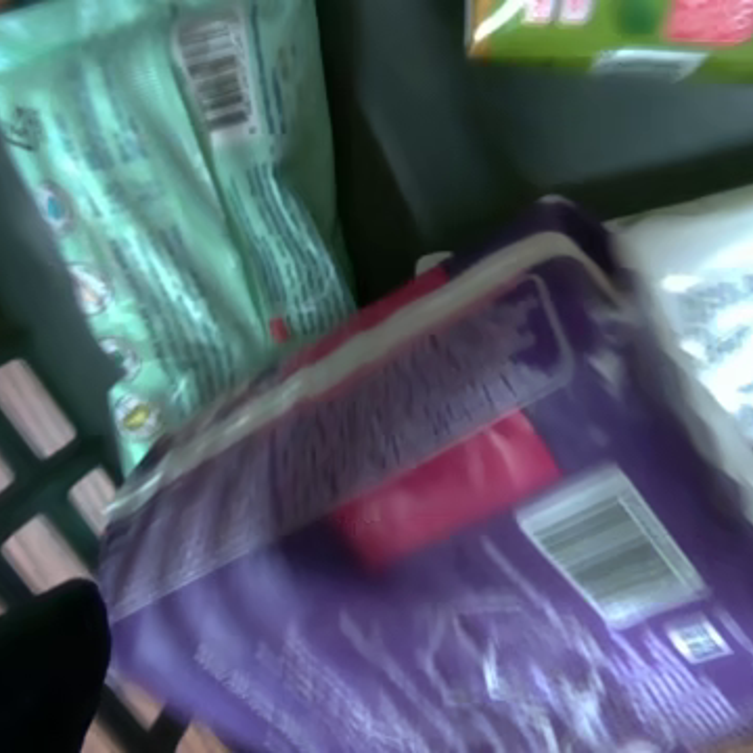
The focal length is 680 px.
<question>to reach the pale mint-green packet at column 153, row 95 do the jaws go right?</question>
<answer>no</answer>
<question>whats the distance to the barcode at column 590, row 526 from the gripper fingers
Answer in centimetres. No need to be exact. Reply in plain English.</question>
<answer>Straight-line range from the fingertips to the barcode at column 590, row 526: 3 centimeters.</answer>
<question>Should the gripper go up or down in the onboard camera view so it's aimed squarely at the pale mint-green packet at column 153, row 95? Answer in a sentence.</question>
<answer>From the wrist cam's viewpoint, getting the tool on the pale mint-green packet at column 153, row 95 means going up.</answer>
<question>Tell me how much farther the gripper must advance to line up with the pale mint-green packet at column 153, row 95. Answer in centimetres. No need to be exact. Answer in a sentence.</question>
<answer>Only counting the approach direction, the pale mint-green packet at column 153, row 95 is forward of the fingertip plane by 9 centimeters.</answer>
